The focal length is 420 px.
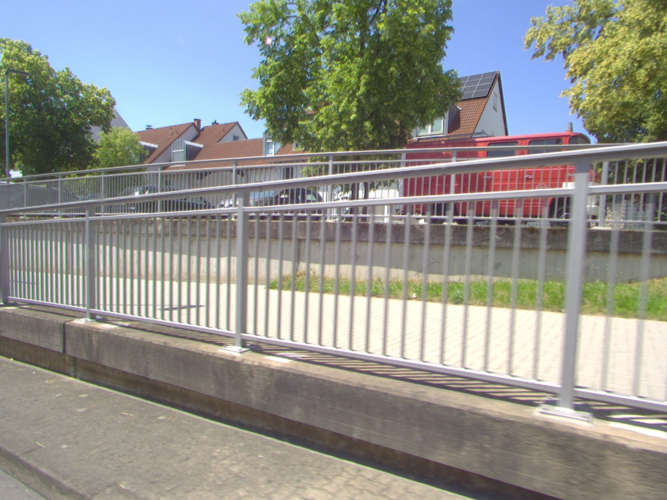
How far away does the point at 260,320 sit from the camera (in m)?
4.86

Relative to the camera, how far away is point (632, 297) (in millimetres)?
5352

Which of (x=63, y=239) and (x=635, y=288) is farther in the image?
(x=635, y=288)

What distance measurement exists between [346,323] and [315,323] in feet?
1.17

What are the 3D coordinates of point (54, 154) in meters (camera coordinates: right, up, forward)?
(-12.09, 4.02, 19.22)

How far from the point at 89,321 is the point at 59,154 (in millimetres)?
19170

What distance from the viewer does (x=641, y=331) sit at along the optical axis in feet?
13.8

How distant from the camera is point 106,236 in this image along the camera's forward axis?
15.3 ft

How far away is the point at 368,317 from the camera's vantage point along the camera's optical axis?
5.19m

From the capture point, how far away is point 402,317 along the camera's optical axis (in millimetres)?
5162

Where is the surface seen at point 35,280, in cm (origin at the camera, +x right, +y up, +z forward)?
(-387, -39, 573)

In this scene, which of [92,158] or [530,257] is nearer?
[530,257]

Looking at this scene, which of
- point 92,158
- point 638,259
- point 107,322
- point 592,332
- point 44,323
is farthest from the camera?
point 92,158

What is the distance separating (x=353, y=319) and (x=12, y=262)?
15.7 feet

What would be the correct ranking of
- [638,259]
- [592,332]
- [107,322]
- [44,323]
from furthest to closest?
[638,259], [44,323], [107,322], [592,332]

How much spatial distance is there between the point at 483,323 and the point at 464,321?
226 mm

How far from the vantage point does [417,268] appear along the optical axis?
296 inches

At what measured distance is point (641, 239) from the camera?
20.1ft

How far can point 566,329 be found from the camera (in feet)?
14.5

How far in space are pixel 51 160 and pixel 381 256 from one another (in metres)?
17.8

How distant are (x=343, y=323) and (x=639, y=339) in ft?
9.83

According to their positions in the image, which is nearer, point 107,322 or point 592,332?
point 592,332

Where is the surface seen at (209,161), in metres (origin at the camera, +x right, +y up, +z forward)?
(-2.77, 1.92, 9.69)
